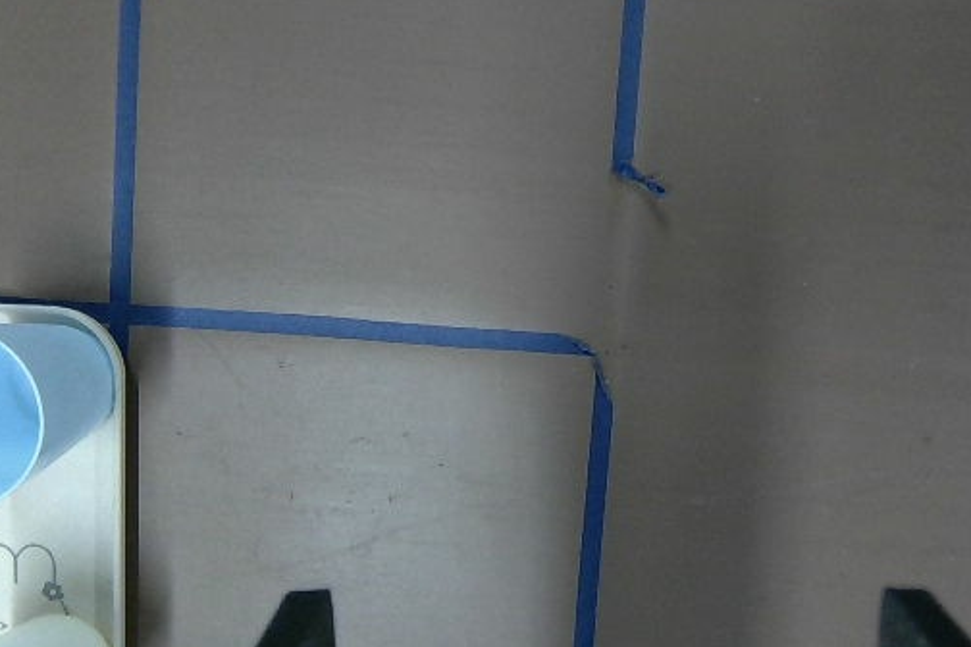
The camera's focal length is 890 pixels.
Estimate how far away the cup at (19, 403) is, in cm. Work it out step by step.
Actual size ≈ 7.1 cm
Edges: (19, 324), (19, 486)
Apparent size = 486 − 324 = 162 px
Distance from the camera = focal length × actual size ÷ apparent size = 890 × 7.1 ÷ 162 = 39.0 cm
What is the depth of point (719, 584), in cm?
44.7
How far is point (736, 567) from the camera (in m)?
0.446
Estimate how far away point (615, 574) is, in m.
0.447
